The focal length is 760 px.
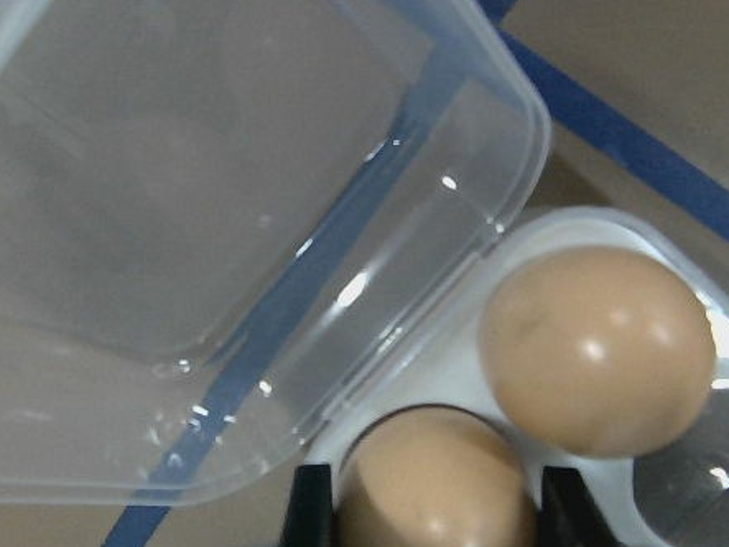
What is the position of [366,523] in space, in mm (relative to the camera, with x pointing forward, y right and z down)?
(145, 0, 47)

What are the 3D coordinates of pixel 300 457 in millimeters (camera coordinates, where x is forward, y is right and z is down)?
(201, -17, 48)

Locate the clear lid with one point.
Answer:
(162, 200)

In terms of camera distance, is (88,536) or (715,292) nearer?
(715,292)

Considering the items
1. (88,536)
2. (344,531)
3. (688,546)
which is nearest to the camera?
(344,531)

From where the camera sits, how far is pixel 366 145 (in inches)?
7.25

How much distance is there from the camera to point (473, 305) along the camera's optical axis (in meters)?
0.17

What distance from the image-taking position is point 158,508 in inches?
8.13

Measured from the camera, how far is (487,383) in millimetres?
163

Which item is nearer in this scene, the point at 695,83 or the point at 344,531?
the point at 344,531

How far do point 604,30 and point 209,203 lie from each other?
0.10 m

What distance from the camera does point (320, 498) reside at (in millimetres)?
138

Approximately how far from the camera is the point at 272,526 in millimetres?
207

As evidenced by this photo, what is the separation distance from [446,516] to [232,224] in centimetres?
8.8

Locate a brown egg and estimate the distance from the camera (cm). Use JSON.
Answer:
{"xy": [435, 521], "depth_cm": 14.1}

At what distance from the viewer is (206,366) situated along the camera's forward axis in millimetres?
196

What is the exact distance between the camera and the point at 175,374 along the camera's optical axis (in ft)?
0.65

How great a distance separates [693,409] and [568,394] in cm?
2.4

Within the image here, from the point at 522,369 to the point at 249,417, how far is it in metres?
0.08
